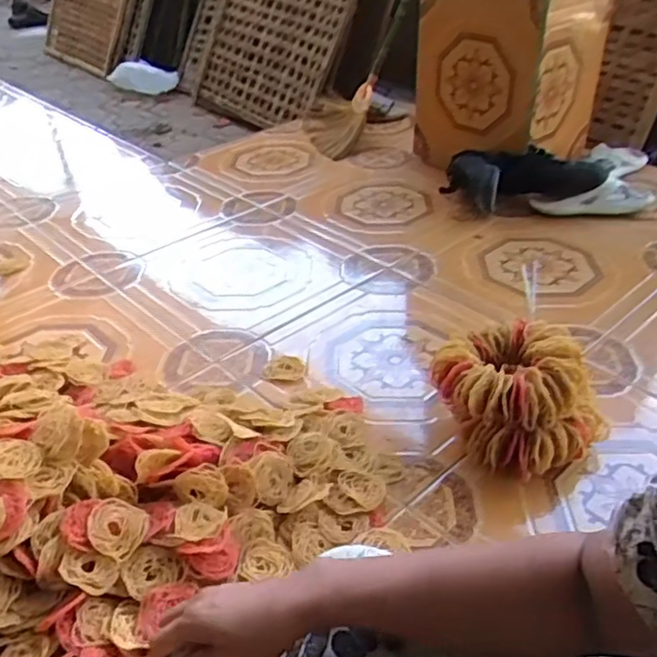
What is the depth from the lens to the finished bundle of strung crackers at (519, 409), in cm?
83.4
